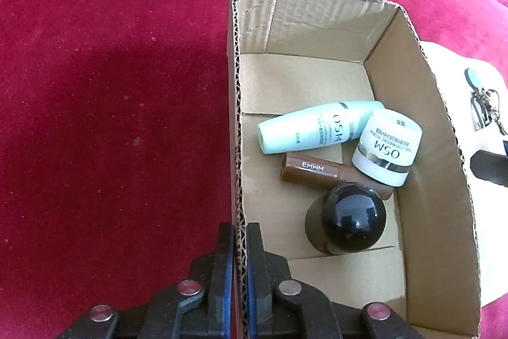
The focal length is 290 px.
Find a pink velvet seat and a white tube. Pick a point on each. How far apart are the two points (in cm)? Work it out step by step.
Pink velvet seat: at (42, 169), depth: about 17.1 cm
White tube: at (339, 121), depth: about 16.1 cm
Gap in the image plane: about 20.4 cm
Depth gap = 17.1 - 16.1 = 1.0 cm
Total distance = sqrt(gap in the image plane^2 + depth gap^2) = sqrt(20.4^2 + 1.0^2) = 20.4 cm
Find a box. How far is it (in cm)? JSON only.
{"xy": [301, 46], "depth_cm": 19.6}
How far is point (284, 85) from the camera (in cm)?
19.6
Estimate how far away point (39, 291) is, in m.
0.139
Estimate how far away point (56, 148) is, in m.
0.177
